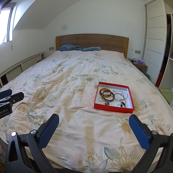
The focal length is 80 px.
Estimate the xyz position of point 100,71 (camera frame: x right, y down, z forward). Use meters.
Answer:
(0.134, -0.148, 0.793)

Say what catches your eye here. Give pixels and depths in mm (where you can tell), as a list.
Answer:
- nightstand [140, 65]: 1568 mm
- chain [126, 93]
- wooden headboard [92, 41]: 1777 mm

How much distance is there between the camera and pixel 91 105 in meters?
0.416

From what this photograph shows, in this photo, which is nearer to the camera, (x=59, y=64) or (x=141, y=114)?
(x=141, y=114)

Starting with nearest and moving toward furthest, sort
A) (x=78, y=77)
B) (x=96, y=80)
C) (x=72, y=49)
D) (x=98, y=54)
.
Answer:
(x=96, y=80) < (x=78, y=77) < (x=98, y=54) < (x=72, y=49)

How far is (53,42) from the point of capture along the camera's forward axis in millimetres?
1936

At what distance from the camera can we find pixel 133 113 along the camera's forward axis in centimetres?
34.7

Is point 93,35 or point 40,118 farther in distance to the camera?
point 93,35

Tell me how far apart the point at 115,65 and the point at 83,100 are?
30.11 inches

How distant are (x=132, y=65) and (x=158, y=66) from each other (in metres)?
0.625

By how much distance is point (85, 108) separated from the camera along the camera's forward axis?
1.305 feet

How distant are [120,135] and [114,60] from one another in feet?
3.958

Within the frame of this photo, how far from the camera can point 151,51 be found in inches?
51.83

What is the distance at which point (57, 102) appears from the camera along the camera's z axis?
43.5cm

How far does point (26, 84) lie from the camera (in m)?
0.603

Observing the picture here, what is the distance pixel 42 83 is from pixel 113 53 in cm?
142.5

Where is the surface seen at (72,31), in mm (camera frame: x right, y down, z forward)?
(-397, -1399, 1747)

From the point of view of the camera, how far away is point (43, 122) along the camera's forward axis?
11.71 inches
